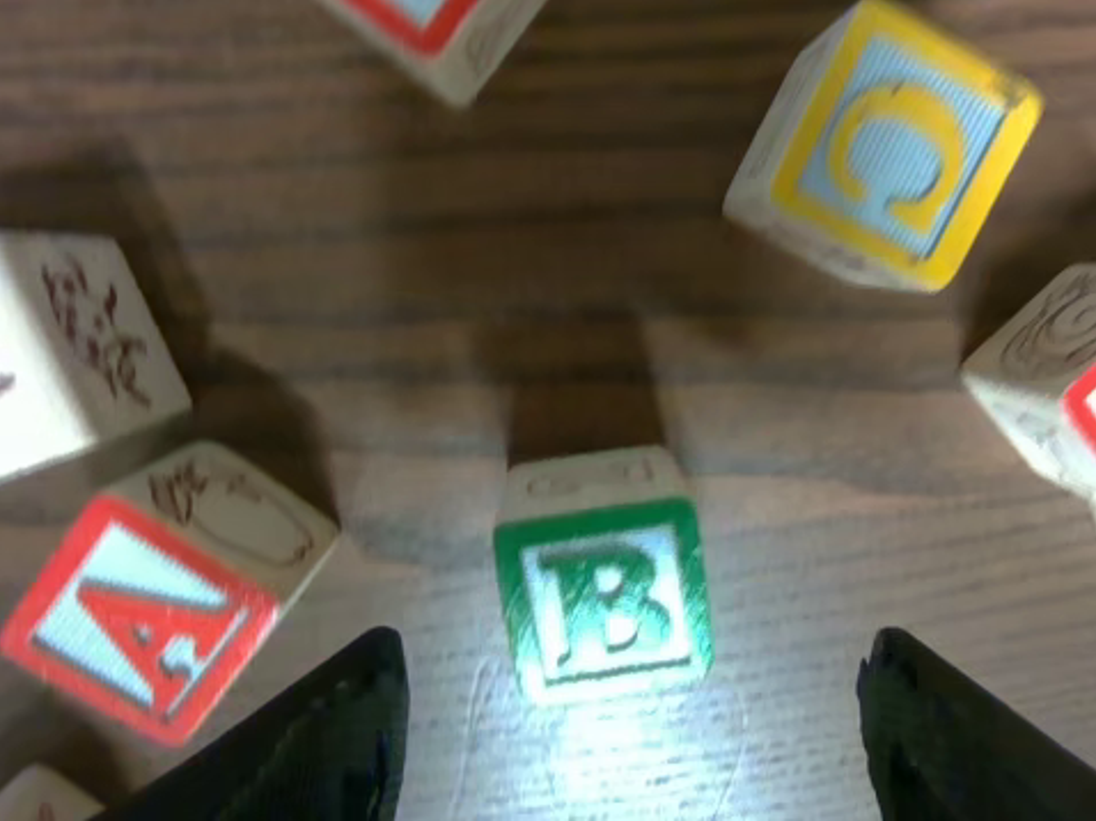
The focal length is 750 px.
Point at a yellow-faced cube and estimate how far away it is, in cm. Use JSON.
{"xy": [902, 120], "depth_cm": 10.0}
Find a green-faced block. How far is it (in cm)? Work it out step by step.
Location: (601, 560)
Opposite edges: (500, 590), (701, 559)
Span in pixels = √((701 − 500)² + (590 − 559)²) = 203 px
Physical span ≈ 3.0 cm
Distance from the camera = focal length × physical span / span in pixels = 750 × 3.0 / 203 = 11.1 cm
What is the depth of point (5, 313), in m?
0.095
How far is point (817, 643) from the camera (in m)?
0.148
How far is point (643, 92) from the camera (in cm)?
12.5
